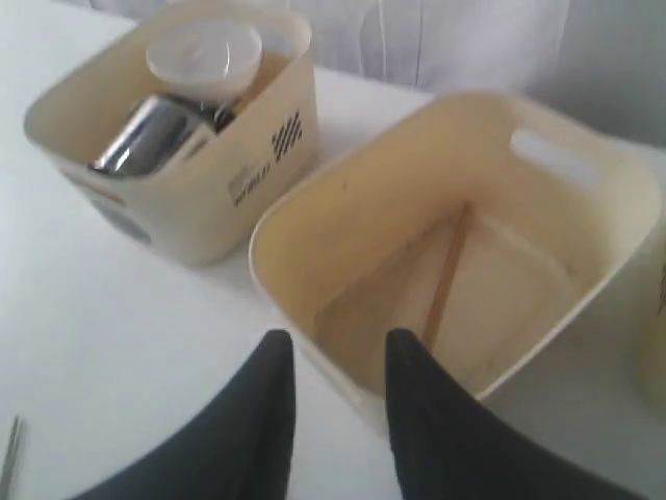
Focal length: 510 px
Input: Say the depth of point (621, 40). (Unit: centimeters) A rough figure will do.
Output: 53 centimeters
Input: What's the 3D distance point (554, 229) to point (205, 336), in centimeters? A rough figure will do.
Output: 31 centimeters
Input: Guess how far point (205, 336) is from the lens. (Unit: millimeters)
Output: 446 millimeters
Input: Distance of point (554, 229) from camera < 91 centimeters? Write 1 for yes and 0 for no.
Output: 1
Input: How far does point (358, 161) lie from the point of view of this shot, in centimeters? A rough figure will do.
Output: 38 centimeters
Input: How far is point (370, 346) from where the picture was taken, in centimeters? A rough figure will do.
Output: 43 centimeters
